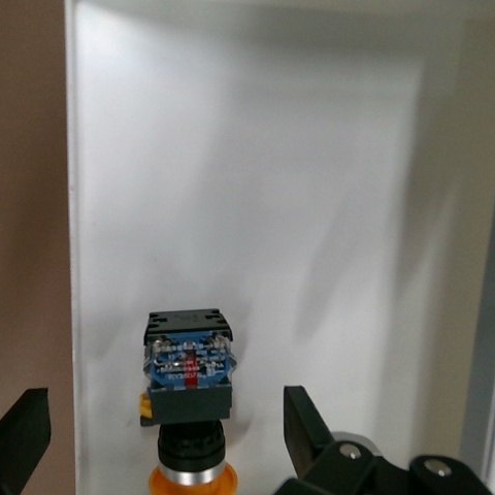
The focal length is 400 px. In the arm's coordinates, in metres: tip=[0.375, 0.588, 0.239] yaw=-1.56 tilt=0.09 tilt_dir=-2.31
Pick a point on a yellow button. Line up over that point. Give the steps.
Yellow button: at (189, 396)
Spot straight below the gripper: (166, 394)
Error right in the image ≈ 0.008 m
Error up in the image ≈ 0.004 m
Image right, in the arm's axes = (cos(yaw), sin(yaw)) = (cos(-1.56), sin(-1.56)) = (0.011, -1.000)
Image up, in the arm's axes = (-sin(yaw), cos(yaw)) = (1.000, 0.011)
Move = error right × image right + error up × image up = 0.008 × (0.011, -1.000) + 0.004 × (1.000, 0.011) = (0.004, -0.008) m
Goal = tip + move = (0.375, 0.588) + (0.004, -0.008) = (0.379, 0.580) m
Distance to move = √(0.004² + (-0.008)²) = 0.009 m
Lined up to begin with (within 0.02 m)? 0.009 < 0.02, so yes
